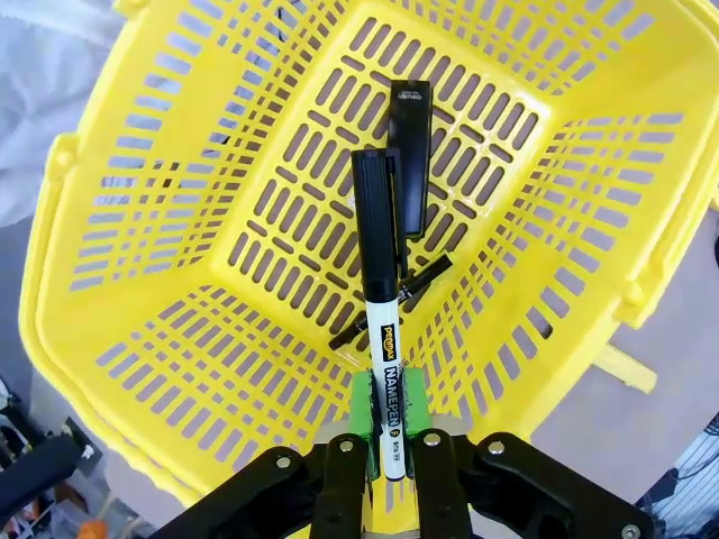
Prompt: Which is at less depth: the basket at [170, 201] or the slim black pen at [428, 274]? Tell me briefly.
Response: It looks like the basket is nearer.

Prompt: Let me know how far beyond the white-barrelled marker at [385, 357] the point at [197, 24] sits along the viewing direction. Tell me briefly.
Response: The point at [197, 24] is 3.6 centimetres farther back.

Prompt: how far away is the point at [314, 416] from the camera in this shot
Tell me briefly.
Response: The camera is 28.1 centimetres from the point at [314, 416].

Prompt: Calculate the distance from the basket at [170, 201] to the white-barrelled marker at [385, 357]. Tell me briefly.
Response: They're about 19.3 centimetres apart.

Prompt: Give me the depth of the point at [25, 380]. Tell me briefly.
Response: Around 175.3 centimetres.

